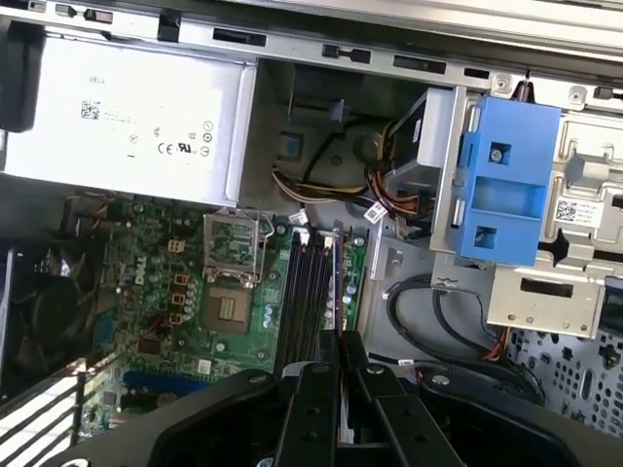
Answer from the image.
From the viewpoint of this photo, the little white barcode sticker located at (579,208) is 8 in away.
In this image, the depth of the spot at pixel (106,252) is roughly 14 in.
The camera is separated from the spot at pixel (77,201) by 11 in.
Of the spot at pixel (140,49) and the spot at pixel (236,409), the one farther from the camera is the spot at pixel (140,49).
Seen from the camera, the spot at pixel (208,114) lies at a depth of 8 in.
